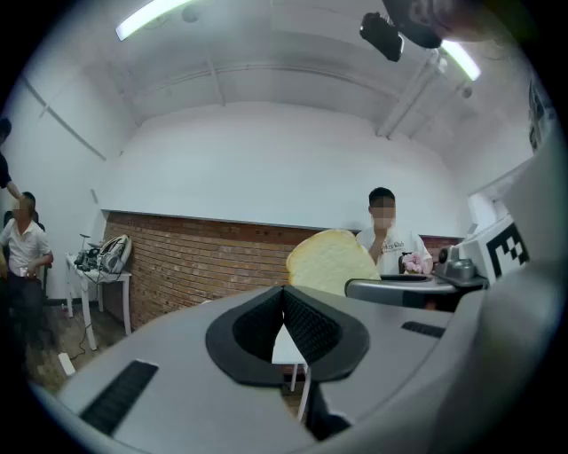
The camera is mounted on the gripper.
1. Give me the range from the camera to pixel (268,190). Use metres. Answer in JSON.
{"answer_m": 1.084}
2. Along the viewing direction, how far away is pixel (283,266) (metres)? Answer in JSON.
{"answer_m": 1.078}
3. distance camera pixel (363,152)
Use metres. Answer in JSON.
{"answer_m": 1.292}
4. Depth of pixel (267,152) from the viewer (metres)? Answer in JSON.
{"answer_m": 1.183}
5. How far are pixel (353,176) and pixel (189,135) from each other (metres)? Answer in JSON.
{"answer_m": 1.896}
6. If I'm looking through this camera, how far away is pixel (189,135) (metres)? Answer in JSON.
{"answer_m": 1.214}
